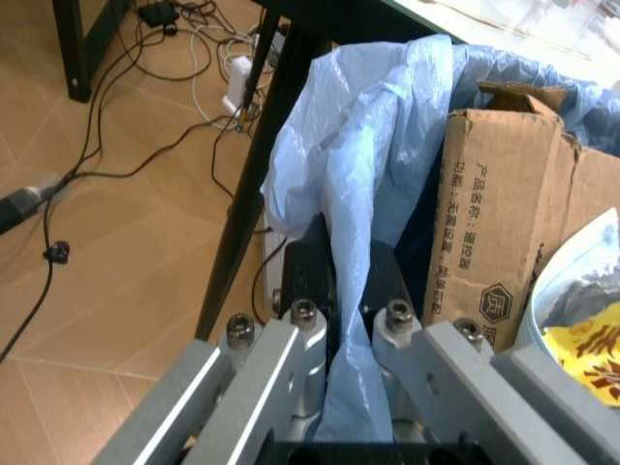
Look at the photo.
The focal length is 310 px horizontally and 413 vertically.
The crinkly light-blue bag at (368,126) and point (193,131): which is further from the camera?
point (193,131)

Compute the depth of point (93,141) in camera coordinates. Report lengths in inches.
~38.4in

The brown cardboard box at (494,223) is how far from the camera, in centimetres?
~12.0cm

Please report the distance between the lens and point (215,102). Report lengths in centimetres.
~125.7cm

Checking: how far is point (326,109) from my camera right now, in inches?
~5.8in

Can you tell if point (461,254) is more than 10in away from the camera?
no

